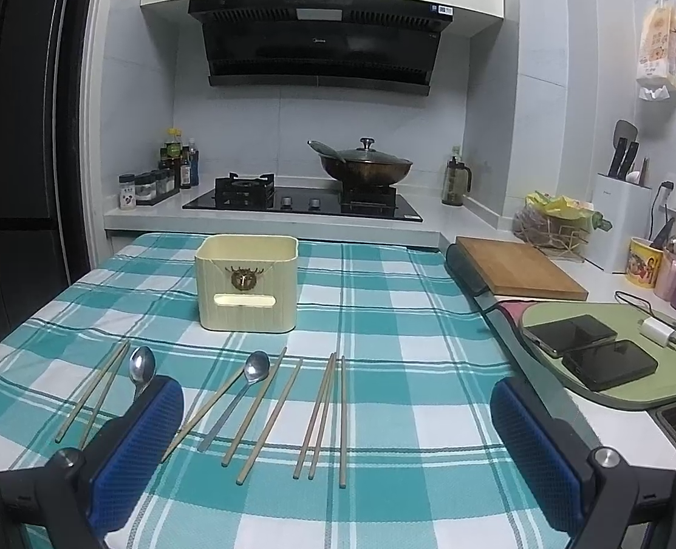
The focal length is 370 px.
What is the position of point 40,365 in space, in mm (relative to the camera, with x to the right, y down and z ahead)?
(-446, 139, 418)

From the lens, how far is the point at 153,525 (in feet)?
0.817

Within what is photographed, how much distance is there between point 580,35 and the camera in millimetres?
790

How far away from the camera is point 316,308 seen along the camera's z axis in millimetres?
680

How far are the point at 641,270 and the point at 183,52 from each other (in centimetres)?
182.4

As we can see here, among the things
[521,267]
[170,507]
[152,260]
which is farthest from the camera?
[152,260]

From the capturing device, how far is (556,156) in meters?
1.005

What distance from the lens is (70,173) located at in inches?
34.23

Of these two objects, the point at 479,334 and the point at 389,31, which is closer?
the point at 479,334

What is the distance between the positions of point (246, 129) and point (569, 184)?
1.249 metres

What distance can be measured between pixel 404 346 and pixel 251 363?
239 mm

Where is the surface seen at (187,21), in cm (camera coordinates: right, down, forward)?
(-61.3, -103.1, 117.8)

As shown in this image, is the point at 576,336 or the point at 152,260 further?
the point at 152,260

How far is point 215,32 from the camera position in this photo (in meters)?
1.109

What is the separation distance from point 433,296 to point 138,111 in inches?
45.69

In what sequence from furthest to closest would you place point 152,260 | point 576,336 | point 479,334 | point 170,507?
point 152,260 > point 479,334 > point 576,336 > point 170,507

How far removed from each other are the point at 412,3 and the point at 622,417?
1.215 m

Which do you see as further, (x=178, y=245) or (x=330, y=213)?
(x=330, y=213)

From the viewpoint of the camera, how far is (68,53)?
2.391ft

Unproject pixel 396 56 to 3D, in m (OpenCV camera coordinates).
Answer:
(0.220, -0.804, 1.201)

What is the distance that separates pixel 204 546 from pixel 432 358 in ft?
1.361

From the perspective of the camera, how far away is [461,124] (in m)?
1.435

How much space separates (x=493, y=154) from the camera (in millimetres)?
1153
